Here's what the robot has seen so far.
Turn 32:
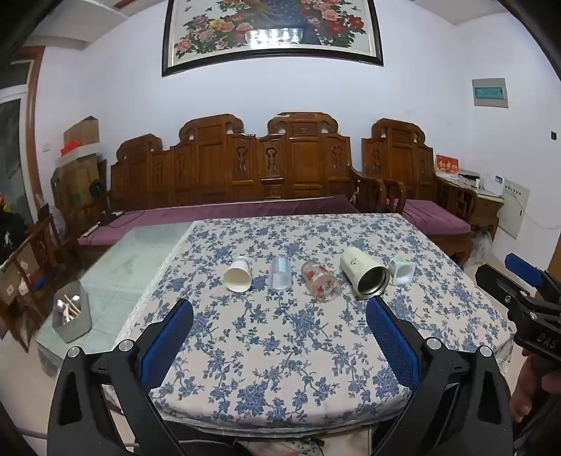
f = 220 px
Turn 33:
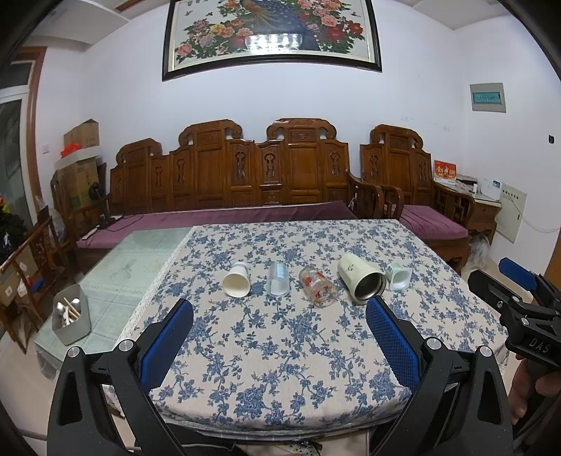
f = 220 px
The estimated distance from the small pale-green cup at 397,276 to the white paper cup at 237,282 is 42.0 centimeters.
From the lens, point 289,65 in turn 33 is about 126.1 centimeters away.
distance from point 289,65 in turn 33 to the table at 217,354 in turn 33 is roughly 180.6 centimeters
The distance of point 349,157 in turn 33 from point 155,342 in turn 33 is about 168.7 centimeters.
